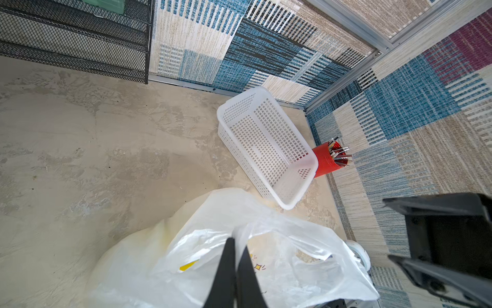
Determine the physical width of the white perforated basket.

36 cm

Distance of the white perforated basket from the lens?

69 cm

